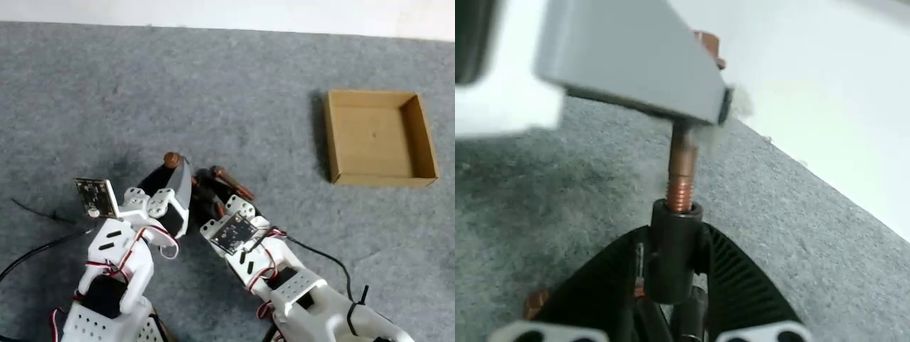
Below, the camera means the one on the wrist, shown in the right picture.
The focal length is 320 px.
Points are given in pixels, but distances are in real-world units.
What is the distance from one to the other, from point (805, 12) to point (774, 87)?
10.0 cm

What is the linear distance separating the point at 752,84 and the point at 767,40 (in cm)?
6.2

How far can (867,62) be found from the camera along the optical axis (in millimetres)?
384

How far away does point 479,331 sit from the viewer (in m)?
0.151

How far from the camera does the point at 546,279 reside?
0.185m

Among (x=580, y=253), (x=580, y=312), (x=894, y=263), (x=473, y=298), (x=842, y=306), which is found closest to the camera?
(x=580, y=312)

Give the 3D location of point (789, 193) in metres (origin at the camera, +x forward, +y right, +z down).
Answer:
(0.374, 0.115, 0.026)

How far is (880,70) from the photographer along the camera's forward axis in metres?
0.377

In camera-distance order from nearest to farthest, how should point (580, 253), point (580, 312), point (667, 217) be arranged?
1. point (580, 312)
2. point (667, 217)
3. point (580, 253)

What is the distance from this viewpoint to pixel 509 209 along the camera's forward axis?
8.35 inches

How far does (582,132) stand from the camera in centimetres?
31.3

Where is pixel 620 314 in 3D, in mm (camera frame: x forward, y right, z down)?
(81, -18, 36)

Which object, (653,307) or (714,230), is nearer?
(714,230)

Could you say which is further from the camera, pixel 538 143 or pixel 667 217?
pixel 538 143

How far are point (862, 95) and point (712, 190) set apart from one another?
0.231 metres

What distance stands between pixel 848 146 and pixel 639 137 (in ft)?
0.875

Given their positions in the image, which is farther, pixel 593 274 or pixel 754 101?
pixel 754 101

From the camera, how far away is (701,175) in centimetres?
33.3

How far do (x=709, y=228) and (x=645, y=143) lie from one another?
8.92 inches

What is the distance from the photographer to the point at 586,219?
0.230m

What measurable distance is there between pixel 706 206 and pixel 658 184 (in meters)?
0.048

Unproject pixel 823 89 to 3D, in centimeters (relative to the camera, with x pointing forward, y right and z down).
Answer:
(42.0, 17.3, -10.8)

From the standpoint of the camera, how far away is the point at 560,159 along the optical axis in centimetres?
26.9
